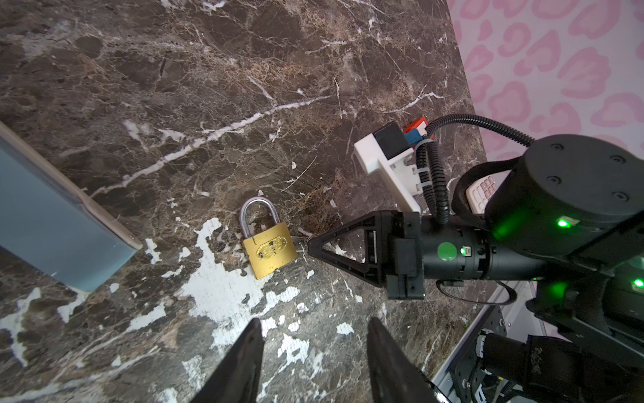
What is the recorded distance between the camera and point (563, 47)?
45.3 cm

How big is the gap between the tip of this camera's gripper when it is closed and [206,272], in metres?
0.150

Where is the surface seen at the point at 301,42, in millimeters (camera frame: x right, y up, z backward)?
(-15, 192, -292)

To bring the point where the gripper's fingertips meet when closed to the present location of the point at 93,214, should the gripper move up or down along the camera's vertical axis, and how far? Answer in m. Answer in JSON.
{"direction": "up", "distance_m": 0.043}

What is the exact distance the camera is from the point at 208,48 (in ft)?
0.755

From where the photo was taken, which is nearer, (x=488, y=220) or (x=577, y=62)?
(x=488, y=220)

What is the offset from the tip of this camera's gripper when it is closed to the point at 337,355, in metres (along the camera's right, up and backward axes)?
(0.030, -0.121, -0.176)

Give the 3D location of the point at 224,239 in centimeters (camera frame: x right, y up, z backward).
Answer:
(-8.6, -3.5, -21.9)

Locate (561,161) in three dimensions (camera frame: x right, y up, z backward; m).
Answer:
(0.152, 0.023, -0.138)

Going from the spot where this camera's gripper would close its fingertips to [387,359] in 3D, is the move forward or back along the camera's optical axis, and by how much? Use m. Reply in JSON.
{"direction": "back", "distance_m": 0.024}

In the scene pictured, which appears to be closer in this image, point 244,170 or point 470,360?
point 244,170

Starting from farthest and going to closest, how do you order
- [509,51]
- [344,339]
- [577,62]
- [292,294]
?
1. [509,51]
2. [577,62]
3. [344,339]
4. [292,294]

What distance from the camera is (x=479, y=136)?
53.1cm

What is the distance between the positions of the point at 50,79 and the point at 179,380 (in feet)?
0.795

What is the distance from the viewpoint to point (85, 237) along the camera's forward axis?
0.436 ft

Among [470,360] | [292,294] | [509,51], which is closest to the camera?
[292,294]

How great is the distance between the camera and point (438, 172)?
194 millimetres

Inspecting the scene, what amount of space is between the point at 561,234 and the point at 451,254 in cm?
6.8

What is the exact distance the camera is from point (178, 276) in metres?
0.196

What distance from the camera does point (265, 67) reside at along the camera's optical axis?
0.858ft

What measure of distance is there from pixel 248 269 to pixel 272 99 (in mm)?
179

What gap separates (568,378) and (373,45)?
52.4cm

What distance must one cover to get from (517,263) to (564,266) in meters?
0.028

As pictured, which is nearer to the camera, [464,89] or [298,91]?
[298,91]

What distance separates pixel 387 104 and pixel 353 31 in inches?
4.53

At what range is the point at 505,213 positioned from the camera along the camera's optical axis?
15.9 cm

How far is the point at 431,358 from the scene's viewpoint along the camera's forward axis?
35.7 centimetres
